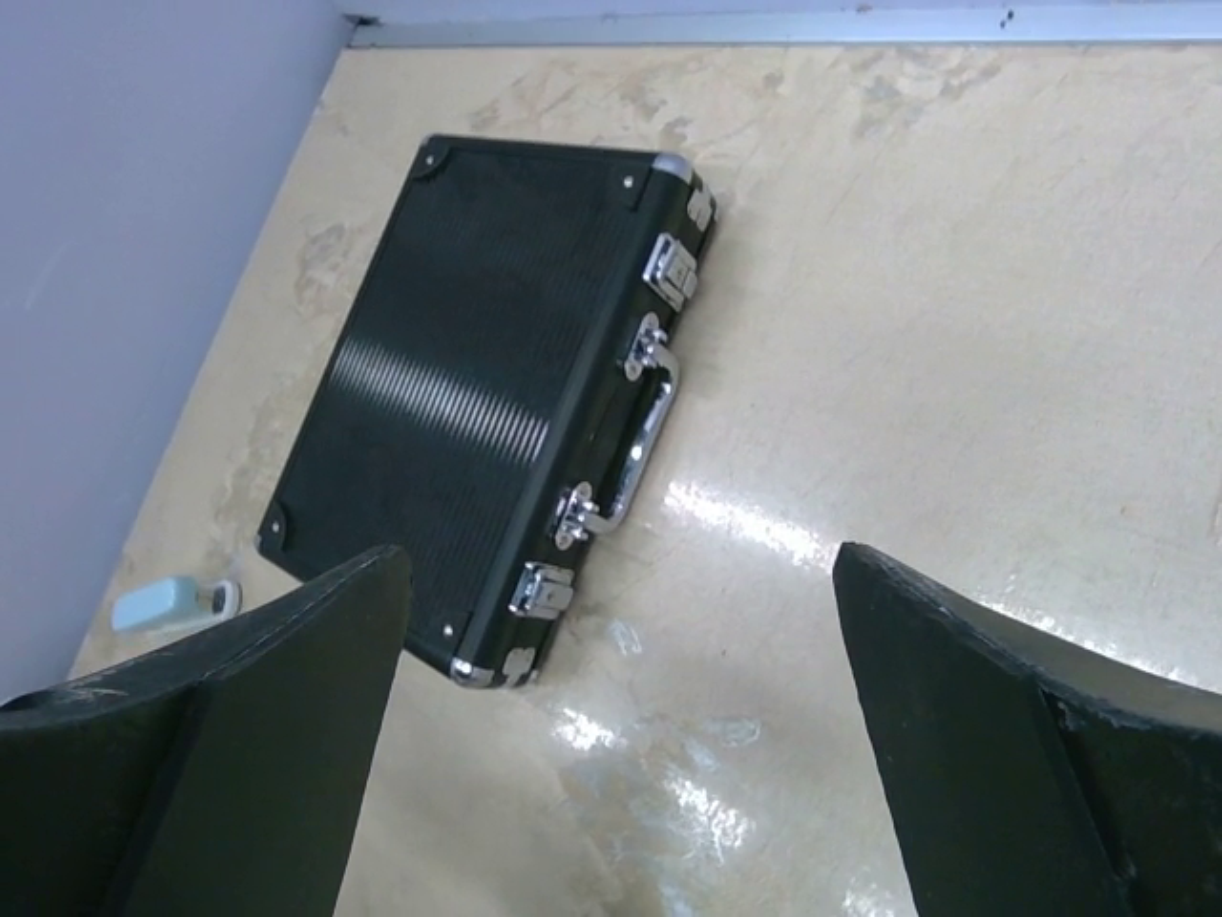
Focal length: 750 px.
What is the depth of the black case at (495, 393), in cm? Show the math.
Actual span ≈ 25.7 cm
Opposite edges: (414, 586), (598, 150)
Apparent span = √((598 - 414)² + (586 - 150)²) = 473 px
Distance = focal length × actual span / apparent span = 750 × 25.7 / 473 = 40.8 cm
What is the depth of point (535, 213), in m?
0.42
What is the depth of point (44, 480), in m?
0.61
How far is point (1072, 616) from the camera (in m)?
0.31
